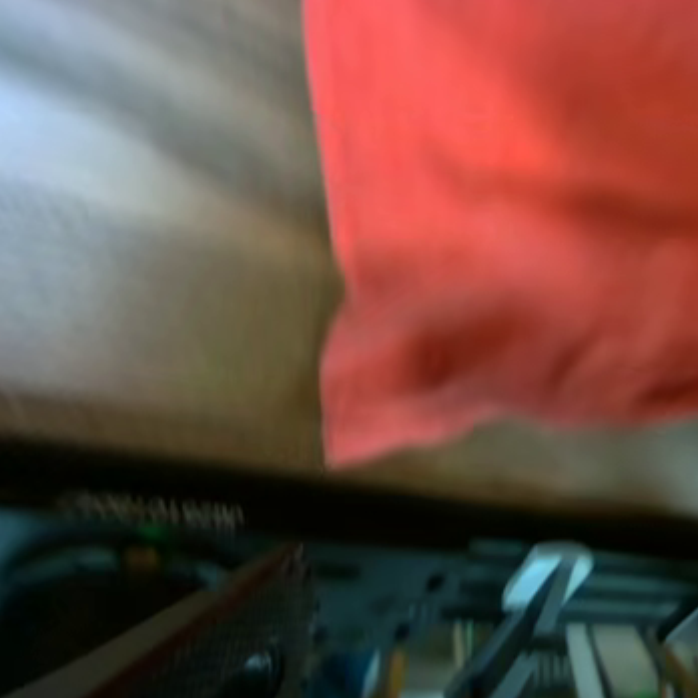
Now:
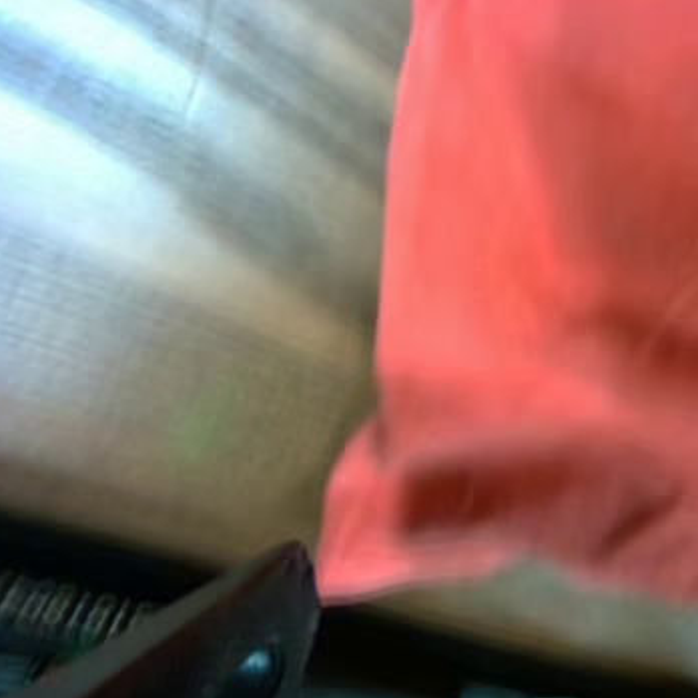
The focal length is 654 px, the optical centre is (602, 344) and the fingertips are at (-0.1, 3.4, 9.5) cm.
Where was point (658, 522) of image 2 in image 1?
[589, 352]
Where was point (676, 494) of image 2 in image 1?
[597, 324]
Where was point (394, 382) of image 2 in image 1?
[352, 268]
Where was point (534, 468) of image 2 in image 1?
[483, 322]
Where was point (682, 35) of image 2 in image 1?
out of view
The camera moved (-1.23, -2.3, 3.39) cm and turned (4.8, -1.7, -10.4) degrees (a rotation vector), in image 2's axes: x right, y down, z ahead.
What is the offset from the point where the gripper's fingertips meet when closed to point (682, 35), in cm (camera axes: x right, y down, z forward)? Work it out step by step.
Same point in image 1: out of view, so can't triangulate
Estimated depth ≈ 10.5 cm
Right of the camera = (x - centre x) · depth / focal length = (682 - 602) · 10.5 / 654 = 1.3 cm
Down from the camera = (y - centre y) · depth / focal length = (35 - 344) · 10.5 / 654 = -5.0 cm
From the fingertips = (right, down, depth) - fingertips = (1.3, -5.0, 10.5) - (-0.1, 3.4, 9.5) = (1.4, -8.4, 1.0) cm
Would closing now pinch that exact spot? no
